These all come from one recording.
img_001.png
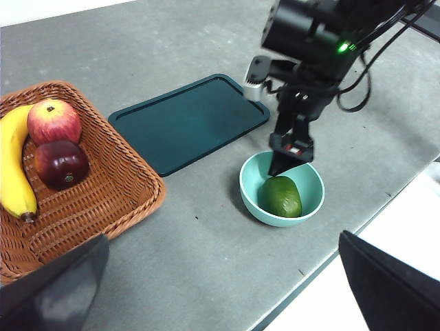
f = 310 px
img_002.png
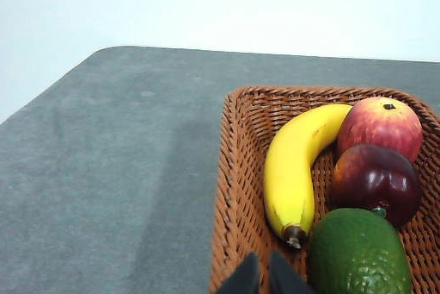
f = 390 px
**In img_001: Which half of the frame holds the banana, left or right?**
left

